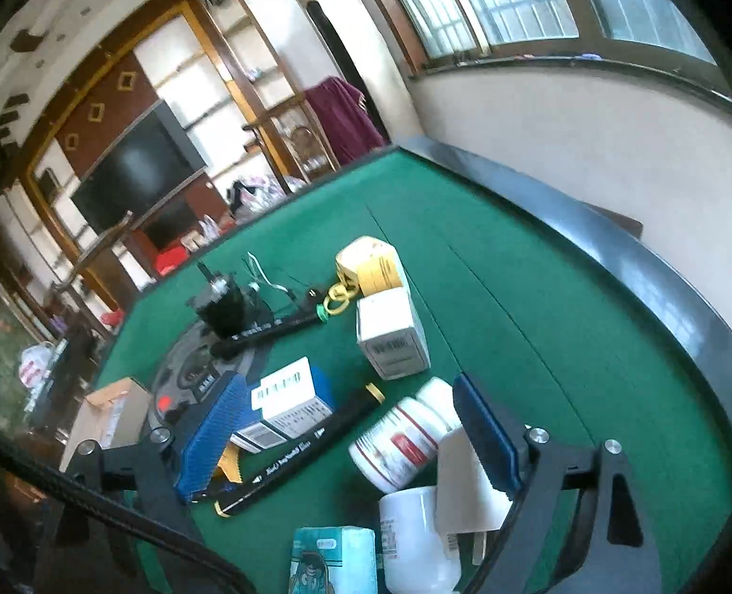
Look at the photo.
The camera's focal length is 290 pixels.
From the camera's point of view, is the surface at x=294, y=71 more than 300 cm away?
no
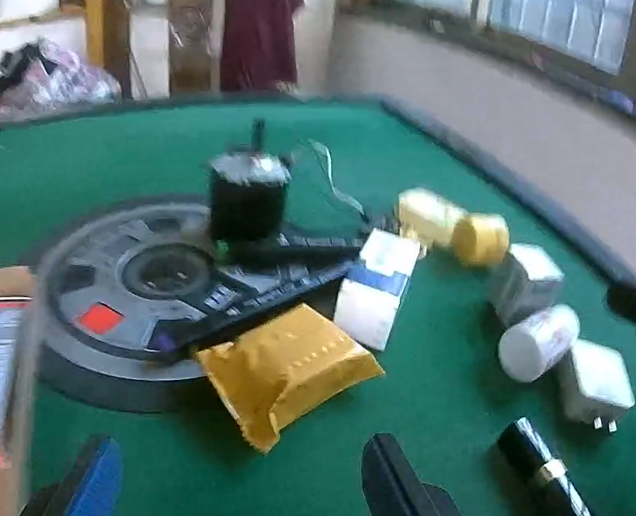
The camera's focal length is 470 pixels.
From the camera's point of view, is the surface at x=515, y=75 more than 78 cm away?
yes
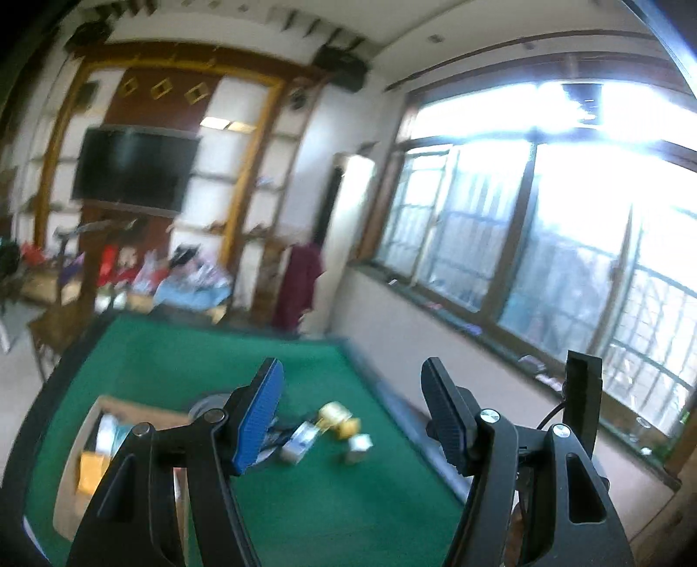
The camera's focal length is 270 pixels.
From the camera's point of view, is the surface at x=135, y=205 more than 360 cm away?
no
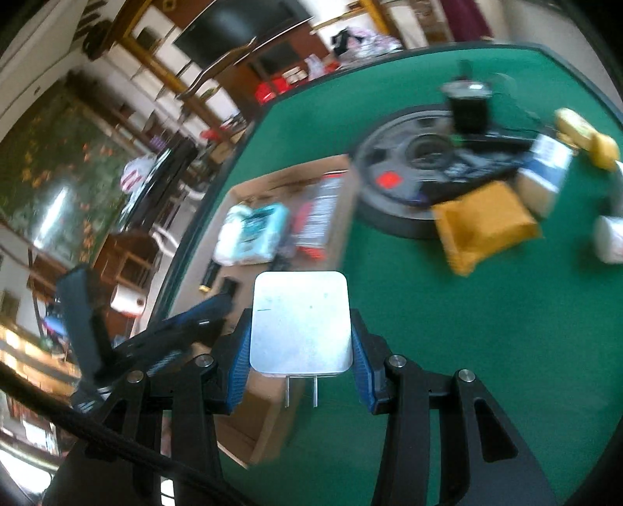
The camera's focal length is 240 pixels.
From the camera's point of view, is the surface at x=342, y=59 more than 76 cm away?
yes
